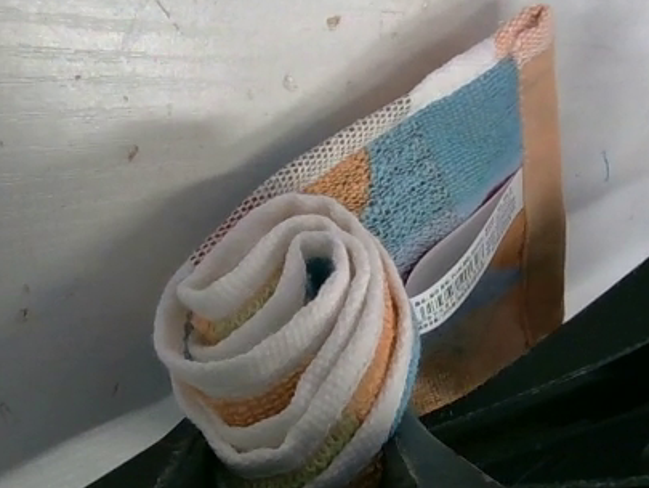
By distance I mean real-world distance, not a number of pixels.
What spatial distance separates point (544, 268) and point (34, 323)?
15.5 centimetres

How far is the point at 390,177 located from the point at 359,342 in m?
0.051

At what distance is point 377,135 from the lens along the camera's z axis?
5.54 inches

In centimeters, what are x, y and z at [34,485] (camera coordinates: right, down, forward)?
(-6.5, 5.4, 13.6)

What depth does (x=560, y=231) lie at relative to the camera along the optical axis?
0.201 m

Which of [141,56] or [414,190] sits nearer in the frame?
[141,56]

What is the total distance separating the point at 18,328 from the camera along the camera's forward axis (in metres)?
0.116

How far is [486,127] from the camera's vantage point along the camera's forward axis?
15.8 centimetres

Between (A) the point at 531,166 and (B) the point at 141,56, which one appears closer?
(B) the point at 141,56

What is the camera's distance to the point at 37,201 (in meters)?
0.108

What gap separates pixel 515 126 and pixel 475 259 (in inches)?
1.45

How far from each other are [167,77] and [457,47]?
0.082 meters

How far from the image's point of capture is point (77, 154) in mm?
109

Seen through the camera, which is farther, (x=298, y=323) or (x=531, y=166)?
(x=531, y=166)

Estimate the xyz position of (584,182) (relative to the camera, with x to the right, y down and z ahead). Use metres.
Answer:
(0.108, -0.026, 0.259)

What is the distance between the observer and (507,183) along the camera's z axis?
0.567 feet

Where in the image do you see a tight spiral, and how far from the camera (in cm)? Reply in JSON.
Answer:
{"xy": [295, 328], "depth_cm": 10.4}

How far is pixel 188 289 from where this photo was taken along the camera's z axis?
113 mm
